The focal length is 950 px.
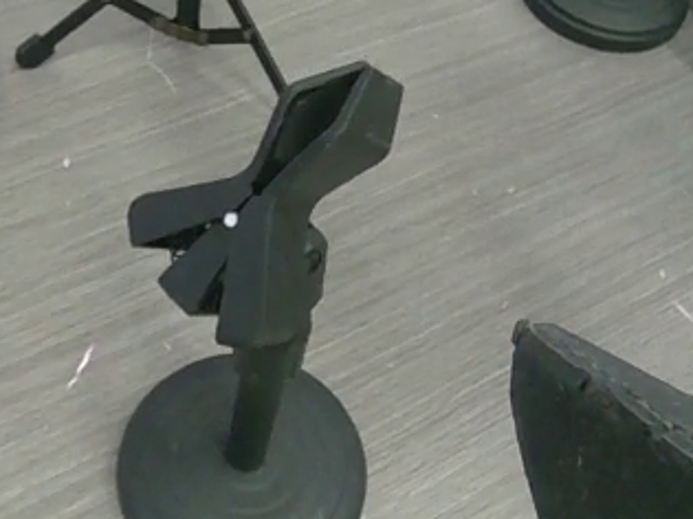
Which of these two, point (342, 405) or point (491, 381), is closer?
point (342, 405)

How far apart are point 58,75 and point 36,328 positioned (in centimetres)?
16.7

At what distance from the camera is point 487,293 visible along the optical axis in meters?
0.503

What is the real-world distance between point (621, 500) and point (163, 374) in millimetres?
354

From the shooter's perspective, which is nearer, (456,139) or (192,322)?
(192,322)

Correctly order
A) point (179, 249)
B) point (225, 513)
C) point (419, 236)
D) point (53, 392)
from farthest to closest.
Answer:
point (419, 236)
point (53, 392)
point (225, 513)
point (179, 249)

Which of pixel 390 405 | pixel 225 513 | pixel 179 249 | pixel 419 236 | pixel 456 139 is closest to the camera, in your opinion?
pixel 179 249

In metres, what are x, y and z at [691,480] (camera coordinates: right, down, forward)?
(0.032, 0.021, 0.094)

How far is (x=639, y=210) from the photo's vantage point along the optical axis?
0.552 m

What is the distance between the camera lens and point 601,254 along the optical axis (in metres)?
0.531

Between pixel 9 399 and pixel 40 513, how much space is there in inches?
2.21

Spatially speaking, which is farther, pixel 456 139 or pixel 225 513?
pixel 456 139

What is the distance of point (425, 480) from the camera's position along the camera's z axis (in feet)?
1.444

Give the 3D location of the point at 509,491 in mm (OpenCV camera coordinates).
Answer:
(72, 105, 445)

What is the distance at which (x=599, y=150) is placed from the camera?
57.3cm

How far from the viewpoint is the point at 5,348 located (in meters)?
0.437

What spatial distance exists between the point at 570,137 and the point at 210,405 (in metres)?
0.282

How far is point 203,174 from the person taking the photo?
1.684ft

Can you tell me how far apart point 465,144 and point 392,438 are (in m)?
0.192

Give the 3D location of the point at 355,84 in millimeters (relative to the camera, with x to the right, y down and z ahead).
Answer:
(2, -42, 226)

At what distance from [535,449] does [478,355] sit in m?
0.343

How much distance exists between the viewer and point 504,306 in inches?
19.69

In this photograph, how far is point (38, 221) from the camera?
0.479m
